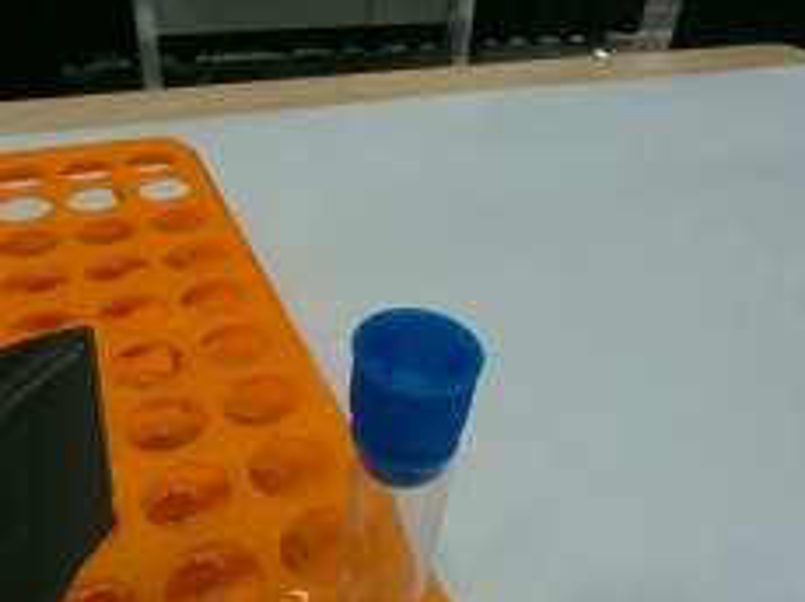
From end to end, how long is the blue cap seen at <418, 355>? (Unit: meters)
0.023 m, roughly.
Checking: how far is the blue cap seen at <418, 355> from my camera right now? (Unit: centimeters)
Around 9.5 cm.
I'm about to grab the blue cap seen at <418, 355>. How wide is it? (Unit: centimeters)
I'd say 1.4 cm.
